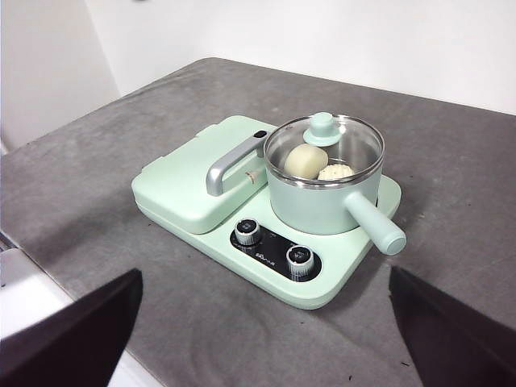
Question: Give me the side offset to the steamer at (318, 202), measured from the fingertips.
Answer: 6.5cm to the right

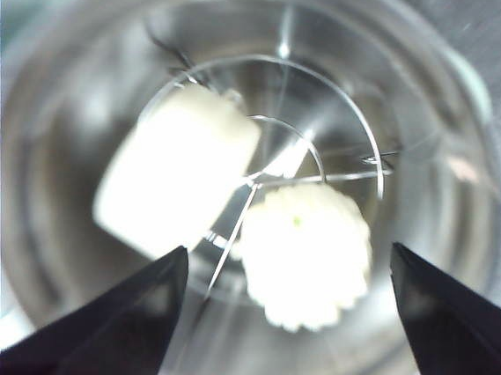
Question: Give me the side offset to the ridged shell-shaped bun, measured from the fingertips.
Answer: 0.5cm to the right

